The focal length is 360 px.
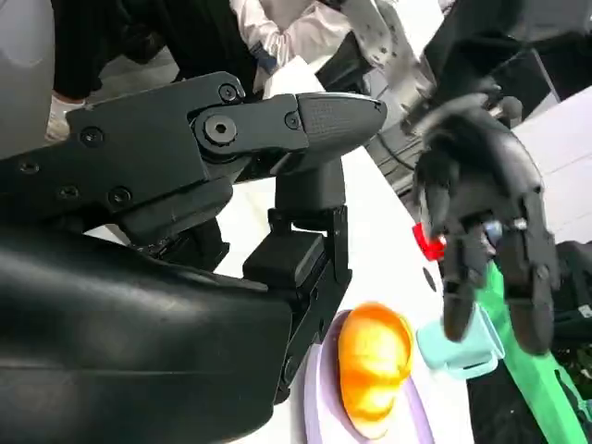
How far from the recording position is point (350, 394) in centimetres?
27.3

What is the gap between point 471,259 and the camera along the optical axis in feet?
0.782
